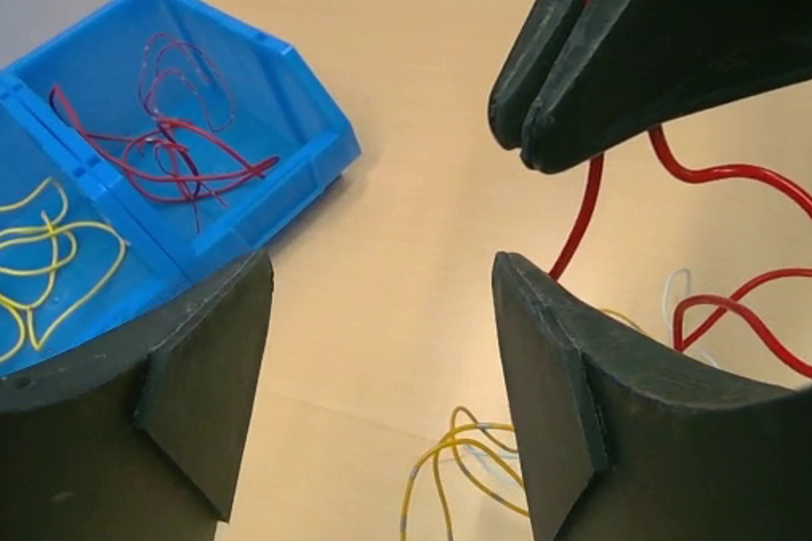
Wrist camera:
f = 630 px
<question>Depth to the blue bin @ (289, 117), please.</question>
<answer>~49.1 centimeters</answer>
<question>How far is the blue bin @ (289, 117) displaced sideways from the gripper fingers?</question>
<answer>8.4 centimeters to the left</answer>
